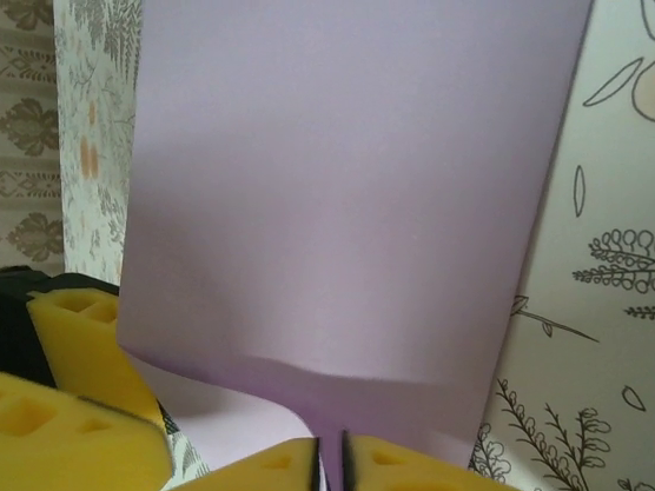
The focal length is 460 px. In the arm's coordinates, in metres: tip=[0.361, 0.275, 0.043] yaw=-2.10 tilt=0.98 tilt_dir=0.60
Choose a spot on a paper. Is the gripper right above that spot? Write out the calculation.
Paper: at (345, 213)
Where the gripper would land: (405, 431)
Error right in the image ≈ -0.009 m
Error up in the image ≈ 0.051 m
Image right, in the arm's axes = (cos(yaw), sin(yaw)) = (cos(-2.10), sin(-2.10)) = (-0.505, -0.863)
Image up, in the arm's axes = (-sin(yaw), cos(yaw)) = (0.863, -0.505)
Move = error right * image right + error up * image up = -0.009 * (-0.505, -0.863) + 0.051 * (0.863, -0.505) = (0.049, -0.018) m
Target = tip + move = (0.361, 0.275) + (0.049, -0.018) = (0.410, 0.257) m
Length of the move = sqrt(0.049^2 + (-0.018)^2) = 0.052 m
Lined up (within 0.02 m)? 0.052 >= 0.02, so no
